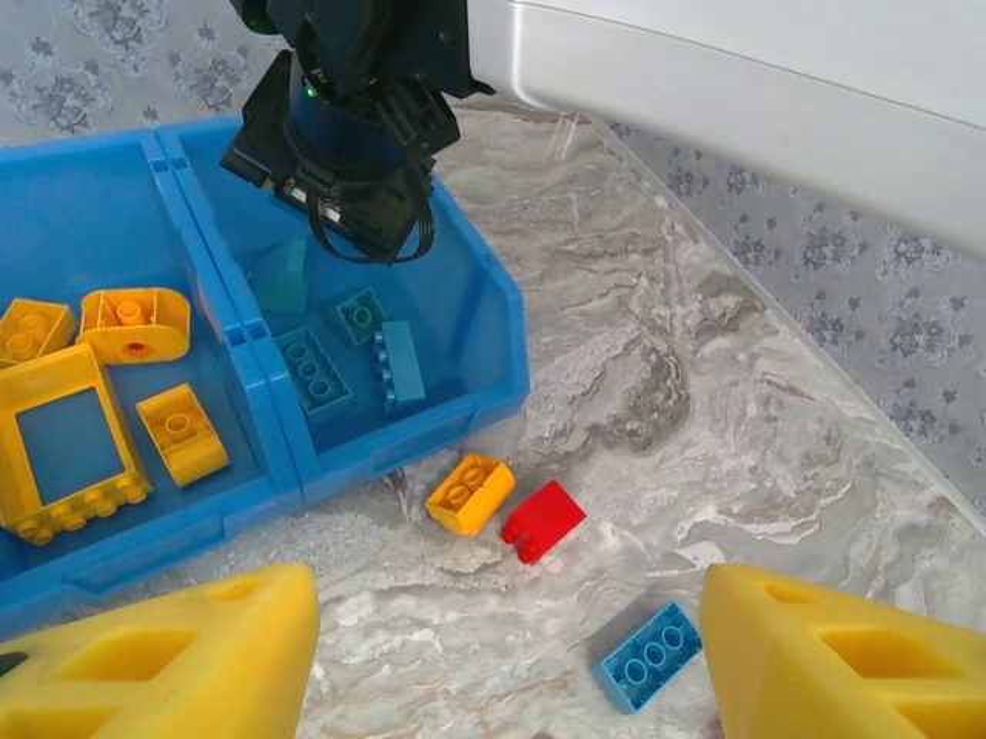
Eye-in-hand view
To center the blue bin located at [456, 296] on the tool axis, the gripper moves 1.4in left and 2.4in down.
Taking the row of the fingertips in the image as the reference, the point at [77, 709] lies below it.
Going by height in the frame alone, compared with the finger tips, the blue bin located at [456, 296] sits higher.
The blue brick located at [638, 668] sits 11.7in from the gripper's fingertips.
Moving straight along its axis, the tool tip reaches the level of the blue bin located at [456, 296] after 12.9in.
